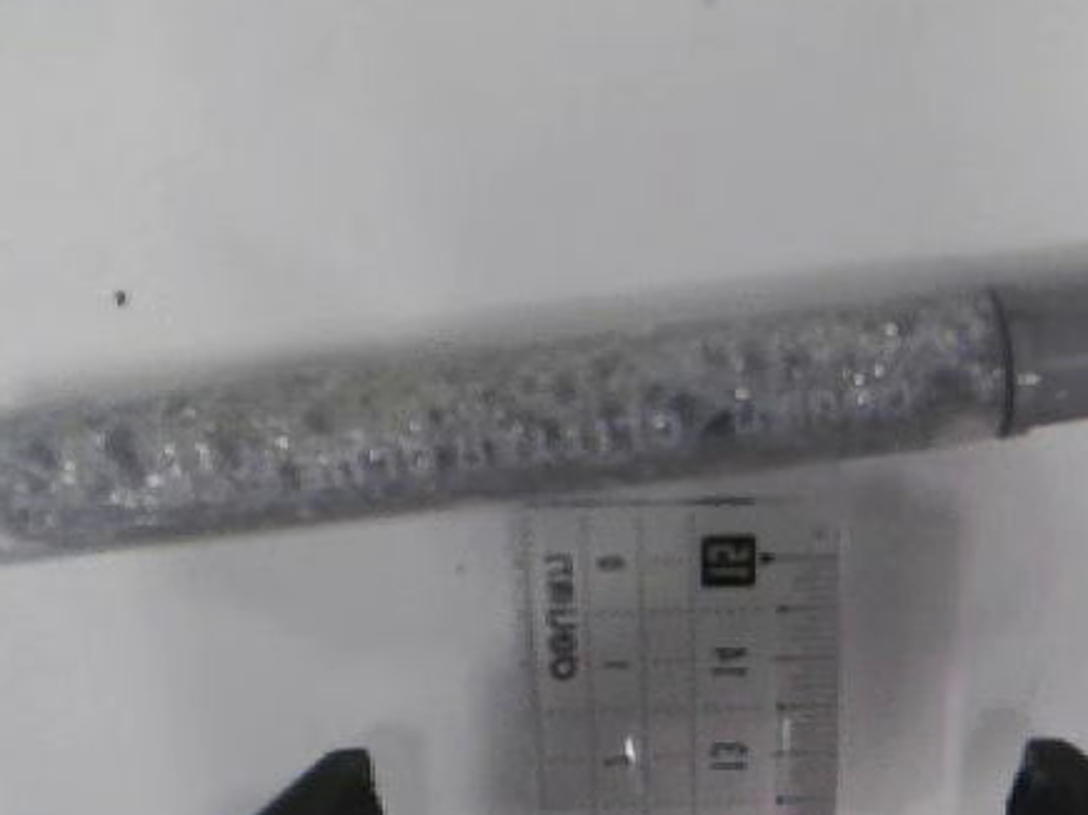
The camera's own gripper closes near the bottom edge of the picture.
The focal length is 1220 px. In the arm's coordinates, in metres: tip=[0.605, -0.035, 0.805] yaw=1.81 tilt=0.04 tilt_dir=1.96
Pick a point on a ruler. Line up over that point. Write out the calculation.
Ruler: at (684, 723)
Spot straight below the gripper: (689, 781)
Offset right in the picture ~ -0.001 m
Offset up in the picture ~ 0.008 m
Picture right, in the arm's axes = (cos(yaw), sin(yaw)) = (cos(1.81), sin(1.81)) = (-0.237, 0.972)
Picture up, in the arm's axes = (-sin(yaw), cos(yaw)) = (-0.972, -0.237)
Move = offset right * picture right + offset up * picture up = -0.001 * (-0.237, 0.972) + 0.008 * (-0.972, -0.237) = (-0.008, -0.003) m
Goal = tip + move = (0.605, -0.035) + (-0.008, -0.003) = (0.597, -0.038) m
Length of the move = sqrt((-0.008)**2 + (-0.003)**2) = 0.009 m
Lined up already (within 0.02 m)? 0.009 < 0.02, so yes
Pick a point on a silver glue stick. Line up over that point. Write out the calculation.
Silver glue stick: at (523, 421)
Spot straight below the gripper: (689, 781)
Offset right in the picture ~ -0.015 m
Offset up in the picture ~ 0.038 m
Picture right, in the arm's axes = (cos(yaw), sin(yaw)) = (cos(1.81), sin(1.81)) = (-0.237, 0.972)
Picture up, in the arm's axes = (-sin(yaw), cos(yaw)) = (-0.972, -0.237)
Move = offset right * picture right + offset up * picture up = -0.015 * (-0.237, 0.972) + 0.038 * (-0.972, -0.237) = (-0.033, -0.024) m
Goal = tip + move = (0.605, -0.035) + (-0.033, -0.024) = (0.572, -0.059) m
Length of the move = sqrt((-0.033)**2 + (-0.024)**2) = 0.041 m
Lined up already (within 0.02 m)? 0.041 >= 0.02, so no
